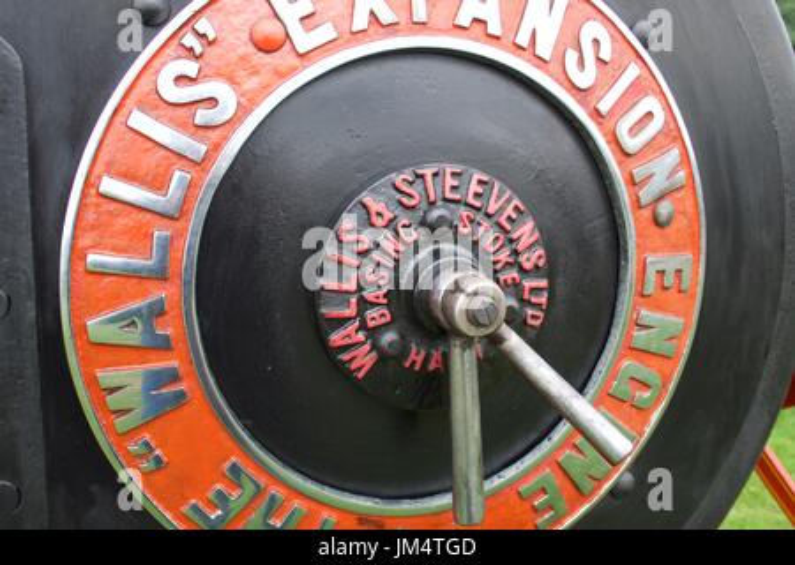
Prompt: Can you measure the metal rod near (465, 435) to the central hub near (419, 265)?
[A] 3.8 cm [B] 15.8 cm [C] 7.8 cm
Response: B

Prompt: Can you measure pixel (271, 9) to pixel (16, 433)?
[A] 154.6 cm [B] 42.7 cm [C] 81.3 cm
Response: B

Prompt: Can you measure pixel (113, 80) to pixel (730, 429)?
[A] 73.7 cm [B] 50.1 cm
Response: A

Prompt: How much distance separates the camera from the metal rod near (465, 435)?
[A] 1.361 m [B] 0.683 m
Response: A

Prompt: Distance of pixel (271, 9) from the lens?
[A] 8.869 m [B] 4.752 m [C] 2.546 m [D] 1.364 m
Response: D

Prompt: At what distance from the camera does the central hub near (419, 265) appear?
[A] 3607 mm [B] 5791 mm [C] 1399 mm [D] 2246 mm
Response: C

